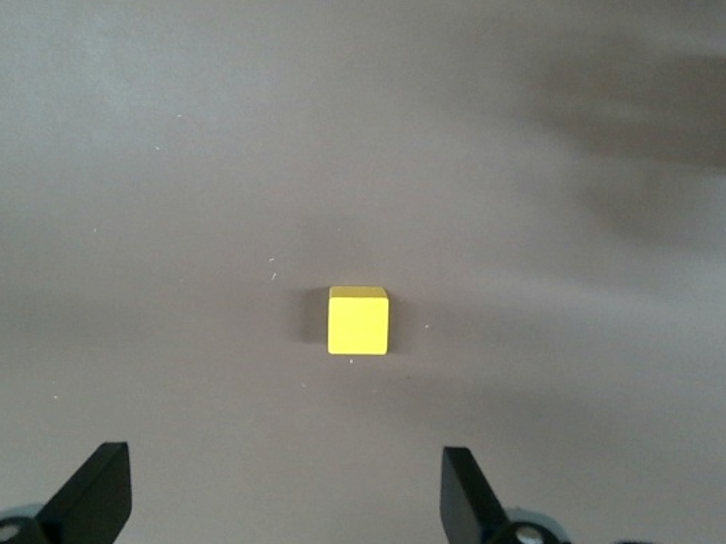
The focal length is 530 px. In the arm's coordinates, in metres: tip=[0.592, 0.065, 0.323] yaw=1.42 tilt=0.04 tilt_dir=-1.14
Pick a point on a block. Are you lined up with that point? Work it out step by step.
Block: at (357, 308)
Where the gripper would land: (321, 283)
Error right in the picture ≈ 0.030 m
Error up in the picture ≈ -0.014 m
Picture right, in the arm's axes = (cos(yaw), sin(yaw)) = (cos(1.42), sin(1.42)) = (0.150, 0.989)
Picture up, in the arm's axes = (-sin(yaw), cos(yaw)) = (-0.989, 0.150)
Move = error right × picture right + error up × picture up = 0.030 × (0.150, 0.989) + (-0.014) × (-0.989, 0.150) = (0.018, 0.028) m
New position = tip + move = (0.592, 0.065) + (0.018, 0.028) = (0.610, 0.093) m
Distance to move = √(0.018² + 0.028²) = 0.033 m
Lined up (within 0.02 m)? 0.033 ≥ 0.02, so no
